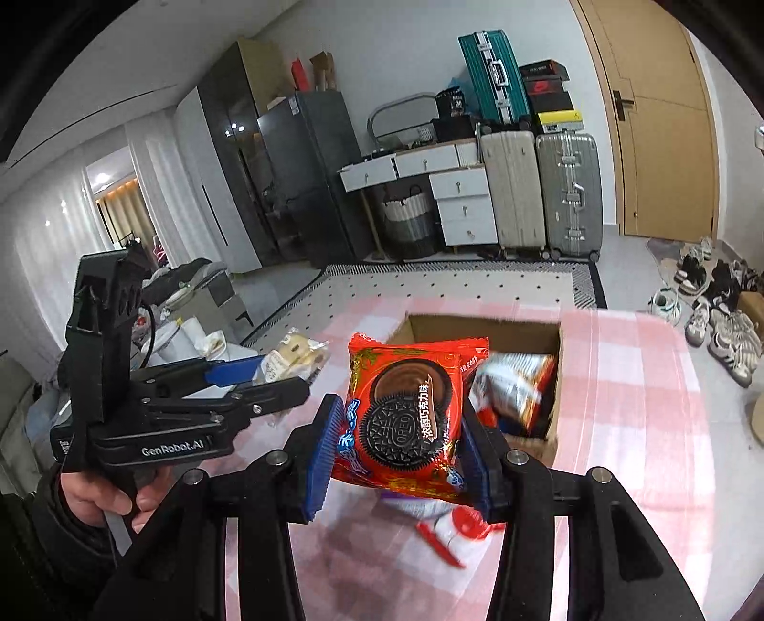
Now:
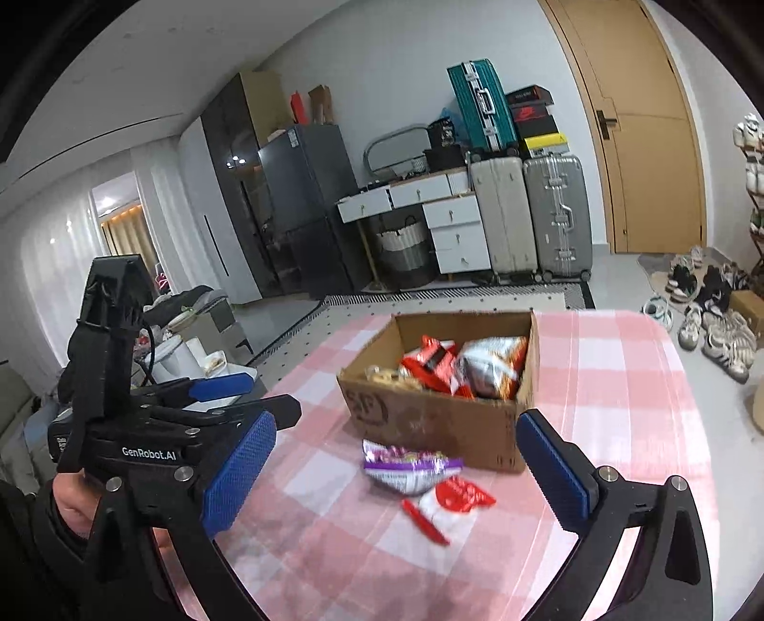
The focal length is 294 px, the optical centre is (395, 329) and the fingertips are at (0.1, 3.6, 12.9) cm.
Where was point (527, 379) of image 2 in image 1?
[555, 408]
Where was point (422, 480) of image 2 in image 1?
[439, 508]
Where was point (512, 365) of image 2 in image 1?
[536, 385]
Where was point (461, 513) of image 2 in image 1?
[477, 540]
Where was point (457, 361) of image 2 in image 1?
[479, 377]
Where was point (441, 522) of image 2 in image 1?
[457, 547]
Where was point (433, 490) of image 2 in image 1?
[449, 516]
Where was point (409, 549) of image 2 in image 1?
[425, 569]
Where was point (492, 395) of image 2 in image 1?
[513, 419]
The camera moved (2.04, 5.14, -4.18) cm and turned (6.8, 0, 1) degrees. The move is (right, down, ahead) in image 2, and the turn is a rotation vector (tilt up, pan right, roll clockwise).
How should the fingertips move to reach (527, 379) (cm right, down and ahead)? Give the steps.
Match in image 1: (555, 408)
Lens distortion: too large to triangulate
Depth by eye ~ 26.0 cm
Right of the camera ~ 12.7 cm
Down from the camera ~ 4.7 cm
From the fingertips = (right, down, depth) - fingertips = (12.7, 4.7, 26.0) - (0.1, 3.6, 12.9) = (12.6, 1.1, 13.1) cm
Between the fingers? no
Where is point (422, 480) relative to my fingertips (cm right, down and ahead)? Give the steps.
Match in image 1: (439, 508)
Lens distortion: too large to triangulate
Depth by eye ~ 27.5 cm
Right of the camera ~ 2.8 cm
Down from the camera ~ 15.6 cm
From the fingertips = (right, down, depth) - fingertips = (2.8, 15.6, 27.5) - (0.1, 3.6, 12.9) = (2.7, 12.0, 14.6) cm
Between the fingers? no
